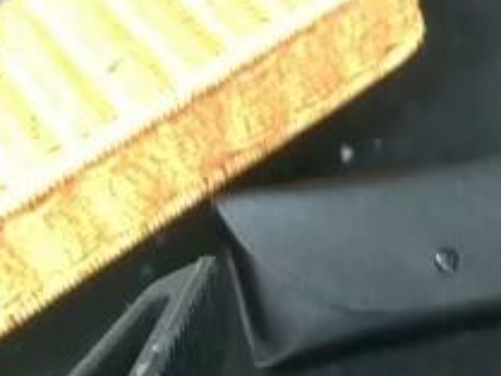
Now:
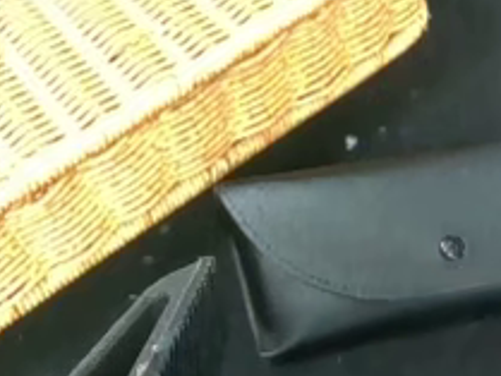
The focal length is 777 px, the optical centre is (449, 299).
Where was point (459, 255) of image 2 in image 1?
[453, 266]
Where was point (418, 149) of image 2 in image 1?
[413, 161]
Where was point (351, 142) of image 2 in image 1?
[347, 154]
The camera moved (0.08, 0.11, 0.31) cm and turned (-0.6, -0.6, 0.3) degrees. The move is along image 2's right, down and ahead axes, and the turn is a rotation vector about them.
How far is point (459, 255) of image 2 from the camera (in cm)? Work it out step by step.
Match in image 1: (453, 266)
Lens distortion: small
With the camera's turn undone = (453, 266) rotated by (0.6, 0.6, -0.3) degrees = (461, 258)
Disparity in y = 258 − 255 = 3 px, too small to triangulate
Depth by eye ≈ 30.4 cm
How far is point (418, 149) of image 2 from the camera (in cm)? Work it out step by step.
Match in image 1: (413, 161)
Lens distortion: small
With the camera's turn undone = (413, 161) rotated by (0.6, 0.6, -0.3) degrees = (420, 153)
Disparity in y = 153 − 149 = 4 px, too small to triangulate
Depth by eye ≈ 35.7 cm
